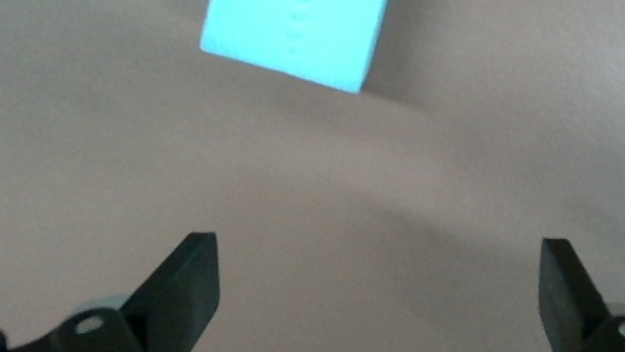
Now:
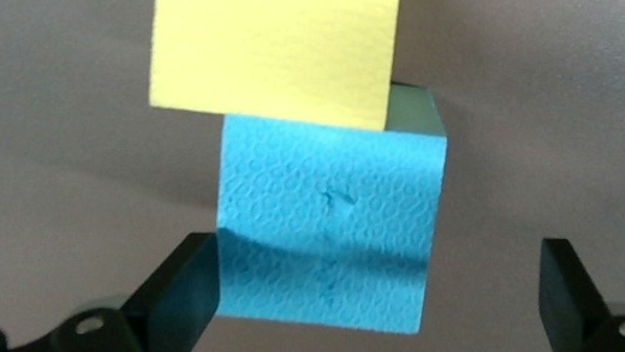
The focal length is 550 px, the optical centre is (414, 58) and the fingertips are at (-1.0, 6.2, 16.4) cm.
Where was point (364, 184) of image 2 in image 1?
out of view
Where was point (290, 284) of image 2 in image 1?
[265, 32]
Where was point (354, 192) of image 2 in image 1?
out of view
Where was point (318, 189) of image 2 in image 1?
out of view
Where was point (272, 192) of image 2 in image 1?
out of view
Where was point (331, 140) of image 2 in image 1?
out of view
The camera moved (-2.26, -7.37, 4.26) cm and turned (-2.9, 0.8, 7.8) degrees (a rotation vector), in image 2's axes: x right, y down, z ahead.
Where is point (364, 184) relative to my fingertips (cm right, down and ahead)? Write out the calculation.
In image 1: out of view, so can't triangulate
Depth ≈ 14.8 cm
Right of the camera = (x − centre x) × depth / focal length = (364 − 414) × 14.8 / 550 = -1.3 cm
Down from the camera = (y − centre y) × depth / focal length = (184 − 58) × 14.8 / 550 = 3.4 cm
Offset = (right, down, depth) − fingertips = (-1.3, 3.4, 14.8) − (-1.0, 6.2, 16.4) = (-0.3, -2.8, -1.6) cm
Between the fingers? no
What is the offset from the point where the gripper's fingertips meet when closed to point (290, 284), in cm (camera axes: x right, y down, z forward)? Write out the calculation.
In image 1: (265, 32)
Lens distortion: small
With the camera's turn undone = (265, 32) rotated by (2.9, -0.8, -7.8) degrees = (252, 25)
Shift in y = 25 − 284 = -259 px
Pixels from centre = 25 − 58 = -33 px
Depth = (focal length × move down − pixels from centre × move ahead) / shift = (550 × (-7.37) − (-33) × 4.26) / (-259) = (-4053.5 − (-140.58)) / (-259) = -3912.92 / (-259) = 15.1 cm
Right of the camera = (x − centre x) × depth / focal length = (290 − 414) × 15.1 / 550 = -3.4 cm
Down from the camera = (y − centre y) × depth / focal length = (284 − 58) × 15.1 / 550 = 6.2 cm
Offset = (right, down, depth) − fingertips = (-3.4, 6.2, 15.1) − (-1.0, 6.2, 16.4) = (-2.4, 0.0, -1.3) cm
Between the fingers? maybe
